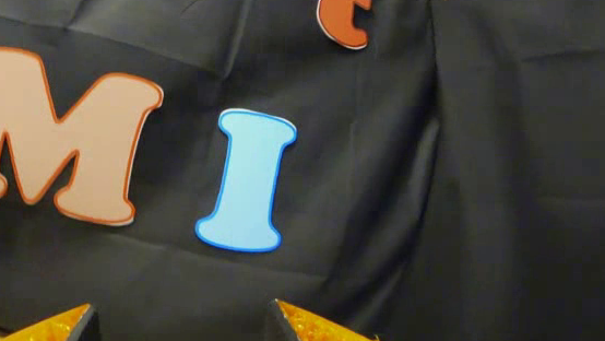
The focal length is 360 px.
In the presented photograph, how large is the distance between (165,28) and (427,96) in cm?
74.3

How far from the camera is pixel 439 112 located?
980 millimetres

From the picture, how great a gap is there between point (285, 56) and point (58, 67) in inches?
18.44

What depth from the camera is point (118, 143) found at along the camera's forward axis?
539mm

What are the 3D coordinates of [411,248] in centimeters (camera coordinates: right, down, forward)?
(30.9, 23.3, 90.9)

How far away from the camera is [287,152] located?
71.3cm

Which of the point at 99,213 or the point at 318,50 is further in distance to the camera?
the point at 318,50

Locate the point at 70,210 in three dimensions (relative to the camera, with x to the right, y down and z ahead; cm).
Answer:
(-39.2, 8.4, 50.1)

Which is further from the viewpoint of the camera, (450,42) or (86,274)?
(450,42)

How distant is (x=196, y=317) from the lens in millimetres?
589

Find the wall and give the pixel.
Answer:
(550, 139)

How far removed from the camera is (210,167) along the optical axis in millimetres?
627

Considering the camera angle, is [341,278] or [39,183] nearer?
[39,183]

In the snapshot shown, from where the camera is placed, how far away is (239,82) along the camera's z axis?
0.67 meters

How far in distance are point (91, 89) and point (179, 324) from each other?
0.53m

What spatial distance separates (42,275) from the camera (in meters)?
0.48

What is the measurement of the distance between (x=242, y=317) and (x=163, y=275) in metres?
0.19

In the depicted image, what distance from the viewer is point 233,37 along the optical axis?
0.66 metres
